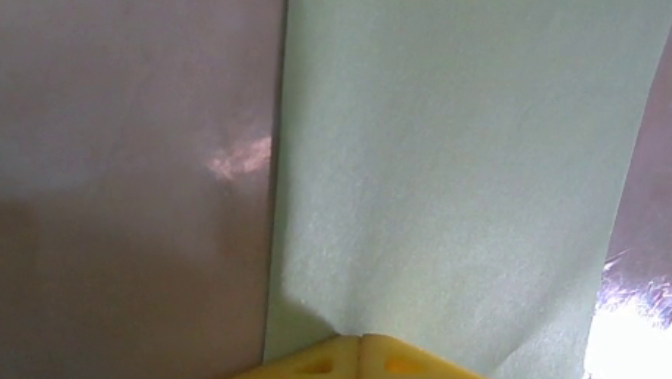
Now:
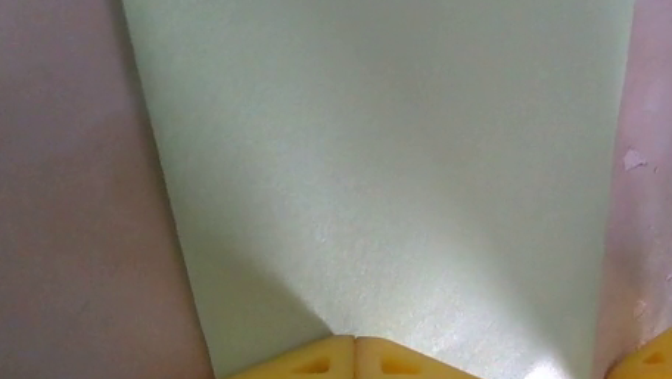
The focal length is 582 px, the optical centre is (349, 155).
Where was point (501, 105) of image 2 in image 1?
[570, 70]
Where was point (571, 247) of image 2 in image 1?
[627, 188]
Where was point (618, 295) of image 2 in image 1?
[666, 225]
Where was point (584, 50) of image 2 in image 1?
[640, 7]
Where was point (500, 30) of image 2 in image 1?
[569, 2]
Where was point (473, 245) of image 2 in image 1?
[547, 199]
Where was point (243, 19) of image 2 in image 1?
[362, 32]
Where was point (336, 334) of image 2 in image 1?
moved
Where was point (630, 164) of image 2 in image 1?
out of view
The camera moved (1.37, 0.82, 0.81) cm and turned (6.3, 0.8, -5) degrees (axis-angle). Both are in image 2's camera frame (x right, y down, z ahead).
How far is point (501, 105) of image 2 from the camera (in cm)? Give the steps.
In image 1: (570, 70)
Lens distortion: small
Corrected for the turn = (570, 70) rotated by (-6.3, -0.8, 5) degrees = (563, 154)
Parallax in x = 563 − 501 = 62 px
Pixels from centre = 563 − 349 = 214 px
Depth = (focal length × move right − pixels from centre × move ahead) / parallax = (582 × 1.37 − 214 × 0.81) / 62 = (797.34 − 173.34) / 62 = 624 / 62 = 10.1 cm
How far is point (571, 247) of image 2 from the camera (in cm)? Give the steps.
In image 1: (627, 188)
Lens distortion: small
Corrected for the turn = (627, 188) rotated by (-6.3, -0.8, 5) degrees = (614, 276)
Parallax in x = 614 − 571 = 43 px
Pixels from centre = 614 − 349 = 265 px
Depth = (focal length × move right − pixels from centre × move ahead) / parallax = (582 × 1.37 − 265 × 0.81) / 43 = (797.34 − 214.65) / 43 = 582.69 / 43 = 13.6 cm
